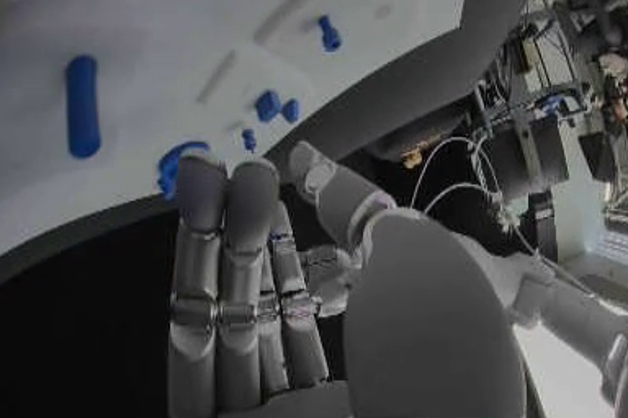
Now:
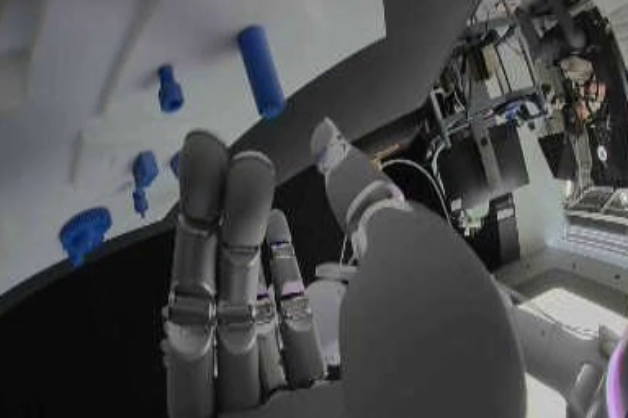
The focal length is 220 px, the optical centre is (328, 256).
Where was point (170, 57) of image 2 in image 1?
[331, 11]
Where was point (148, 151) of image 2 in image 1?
[274, 90]
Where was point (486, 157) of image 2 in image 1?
[527, 150]
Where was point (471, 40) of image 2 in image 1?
[514, 32]
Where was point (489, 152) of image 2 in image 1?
[531, 146]
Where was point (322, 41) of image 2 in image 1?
[416, 27]
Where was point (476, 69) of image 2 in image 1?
[517, 61]
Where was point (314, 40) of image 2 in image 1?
[412, 24]
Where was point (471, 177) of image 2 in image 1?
[513, 169]
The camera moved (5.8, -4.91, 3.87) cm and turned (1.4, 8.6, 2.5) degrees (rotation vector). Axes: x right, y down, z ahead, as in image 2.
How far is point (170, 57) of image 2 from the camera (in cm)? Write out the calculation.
In image 1: (331, 11)
Lens distortion: too large to triangulate
Depth by eye ≈ 7.7 cm
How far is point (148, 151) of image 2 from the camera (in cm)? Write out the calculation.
In image 1: (274, 90)
Lens distortion: too large to triangulate
Depth by eye ≈ 13.1 cm
